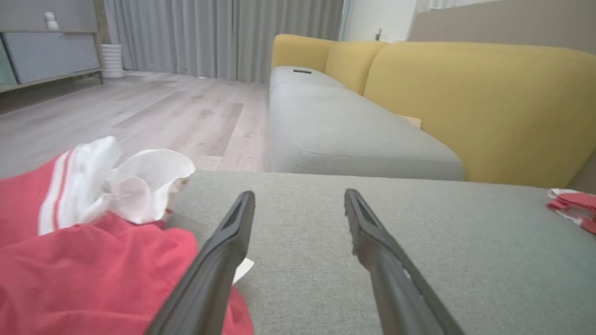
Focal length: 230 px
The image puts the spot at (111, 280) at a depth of 16.2 cm.
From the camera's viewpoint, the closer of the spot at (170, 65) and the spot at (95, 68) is the spot at (95, 68).
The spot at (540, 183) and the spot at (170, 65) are 400.6 cm apart.
